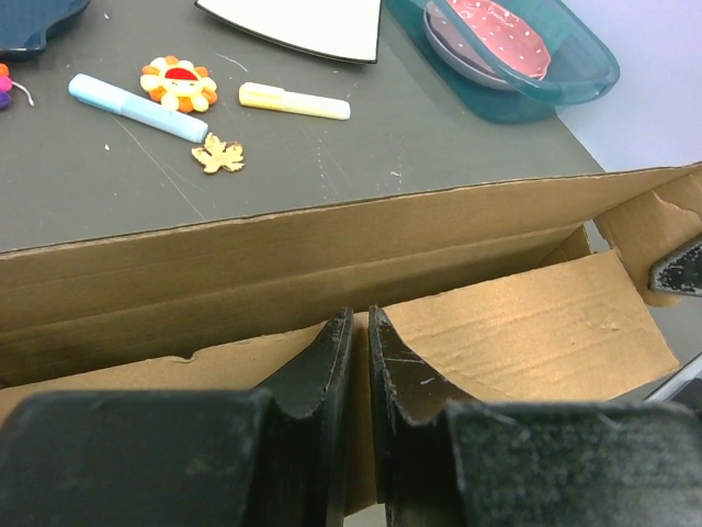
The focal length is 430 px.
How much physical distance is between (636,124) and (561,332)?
0.56 meters

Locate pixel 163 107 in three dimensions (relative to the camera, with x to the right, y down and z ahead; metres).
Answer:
(-0.179, -0.146, 0.395)

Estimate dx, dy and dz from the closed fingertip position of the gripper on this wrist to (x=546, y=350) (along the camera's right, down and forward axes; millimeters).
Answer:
(75, 15, 20)

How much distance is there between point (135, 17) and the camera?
0.46 m

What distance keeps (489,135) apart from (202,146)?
354mm

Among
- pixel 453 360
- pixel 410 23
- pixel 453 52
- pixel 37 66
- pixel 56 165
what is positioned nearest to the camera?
pixel 453 360

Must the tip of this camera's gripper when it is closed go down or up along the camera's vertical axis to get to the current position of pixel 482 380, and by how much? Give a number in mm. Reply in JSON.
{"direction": "down", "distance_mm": 23}

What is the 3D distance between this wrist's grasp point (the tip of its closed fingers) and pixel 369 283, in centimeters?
3.2

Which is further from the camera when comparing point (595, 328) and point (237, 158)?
point (237, 158)

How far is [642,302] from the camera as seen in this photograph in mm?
195

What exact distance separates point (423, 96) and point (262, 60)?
20.5 cm

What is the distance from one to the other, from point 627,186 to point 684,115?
50.1 cm

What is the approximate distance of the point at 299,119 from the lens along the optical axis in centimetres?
45.7

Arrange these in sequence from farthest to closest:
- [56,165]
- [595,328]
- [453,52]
[453,52] → [56,165] → [595,328]

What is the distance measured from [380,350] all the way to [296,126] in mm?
390

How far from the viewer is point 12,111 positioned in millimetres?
357

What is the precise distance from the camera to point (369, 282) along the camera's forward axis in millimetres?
178

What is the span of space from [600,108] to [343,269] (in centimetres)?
63.2

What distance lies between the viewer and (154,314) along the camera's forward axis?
14.4 cm

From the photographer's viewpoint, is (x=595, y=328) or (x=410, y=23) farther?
(x=410, y=23)

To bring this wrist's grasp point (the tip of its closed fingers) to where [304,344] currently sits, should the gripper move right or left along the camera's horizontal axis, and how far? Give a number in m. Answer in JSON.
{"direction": "left", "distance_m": 0.019}

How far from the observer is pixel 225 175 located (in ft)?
1.28

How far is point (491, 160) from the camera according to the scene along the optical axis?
0.52m

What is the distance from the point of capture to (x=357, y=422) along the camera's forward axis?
0.416 feet

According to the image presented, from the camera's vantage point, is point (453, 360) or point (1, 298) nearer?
point (1, 298)

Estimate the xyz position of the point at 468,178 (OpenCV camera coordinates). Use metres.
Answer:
(0.129, -0.099, 0.494)

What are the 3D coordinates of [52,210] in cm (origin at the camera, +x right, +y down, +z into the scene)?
(-23.4, -4.1, 32.5)
